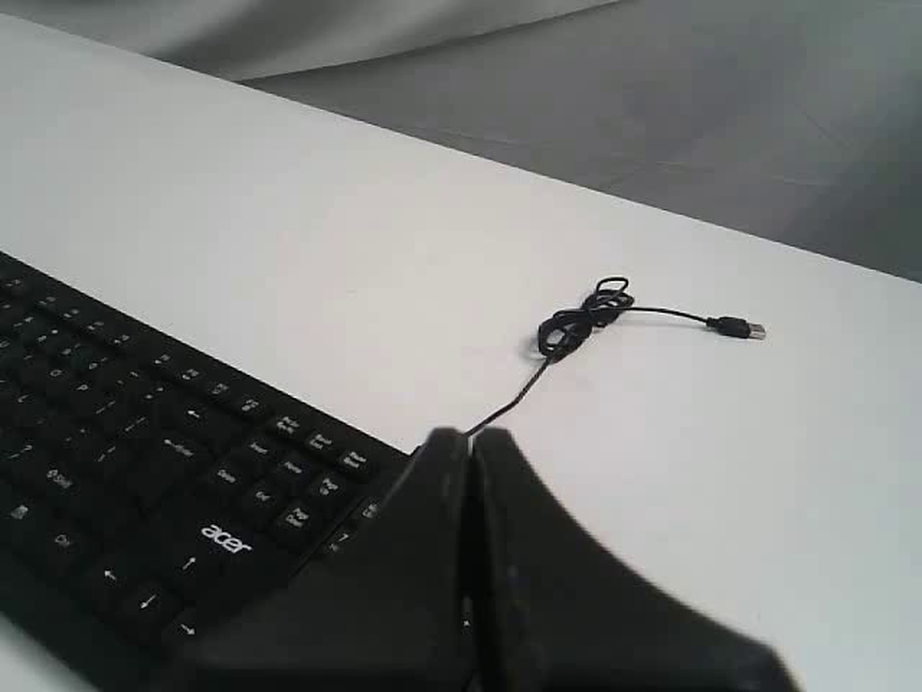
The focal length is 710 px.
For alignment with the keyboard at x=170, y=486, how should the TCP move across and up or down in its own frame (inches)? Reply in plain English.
To line the gripper up with the keyboard at x=170, y=486 in its own frame, it should move 4.7 inches to the left and 3.8 inches down.
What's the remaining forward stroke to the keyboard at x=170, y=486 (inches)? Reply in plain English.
The forward offset of the keyboard at x=170, y=486 from the gripper's fingertips along the gripper's pointing direction is 6.1 inches.
